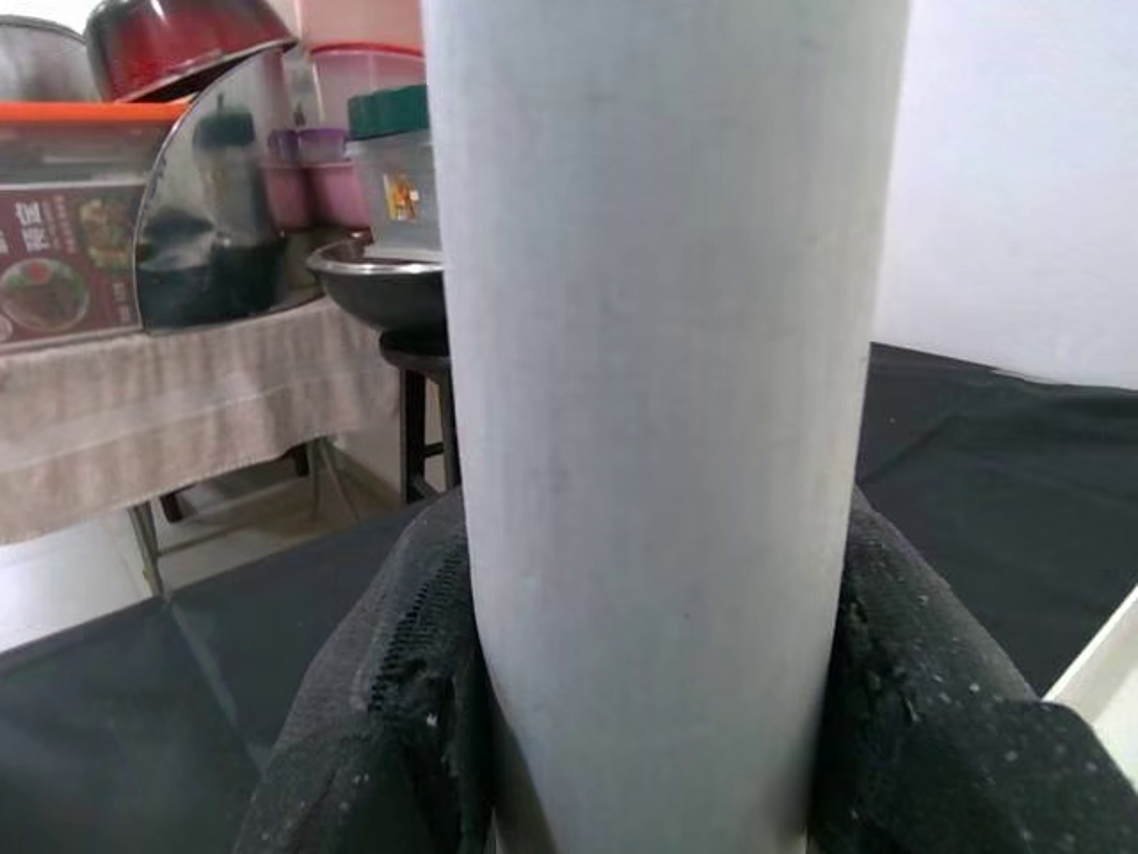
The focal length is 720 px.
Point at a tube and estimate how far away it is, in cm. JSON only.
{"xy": [658, 354], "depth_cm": 5.1}
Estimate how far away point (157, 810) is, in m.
0.269
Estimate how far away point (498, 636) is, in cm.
6.2
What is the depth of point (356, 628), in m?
0.067
